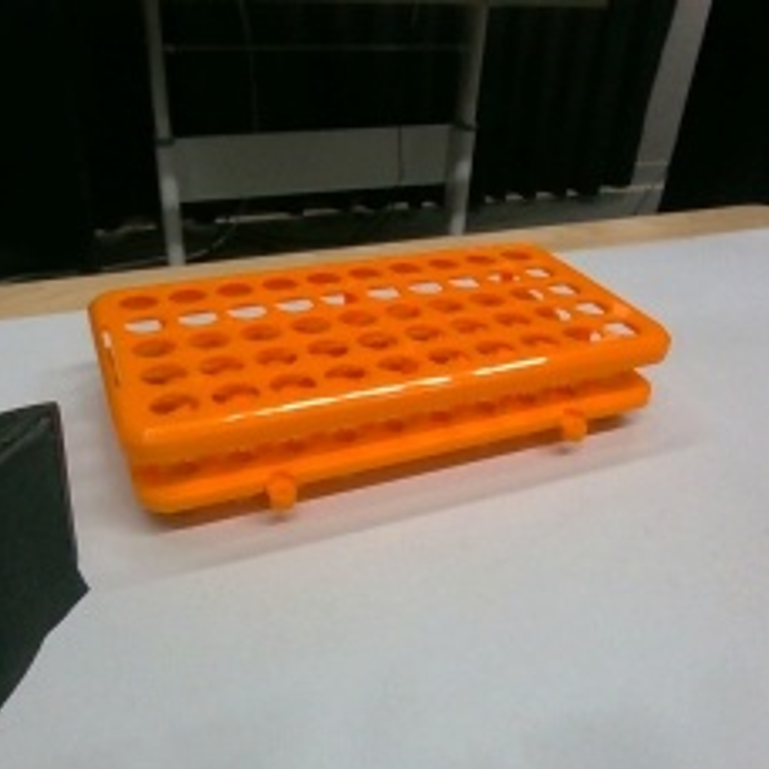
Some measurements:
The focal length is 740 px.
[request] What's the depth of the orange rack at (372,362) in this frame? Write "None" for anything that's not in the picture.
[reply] Approx. 0.303m
